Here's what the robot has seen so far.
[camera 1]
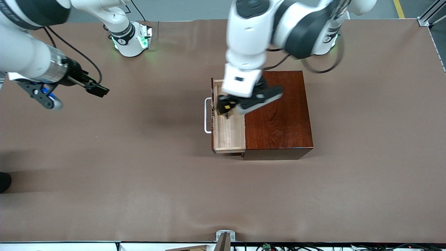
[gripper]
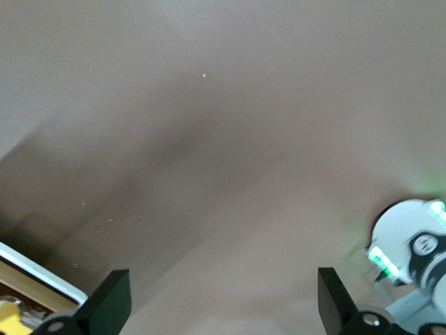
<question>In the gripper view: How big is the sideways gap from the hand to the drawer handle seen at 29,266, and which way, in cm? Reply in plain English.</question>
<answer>28.1 cm to the left to line up with the drawer handle seen at 29,266.</answer>
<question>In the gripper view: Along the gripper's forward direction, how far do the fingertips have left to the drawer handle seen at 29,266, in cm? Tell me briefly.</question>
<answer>25.7 cm ahead.</answer>
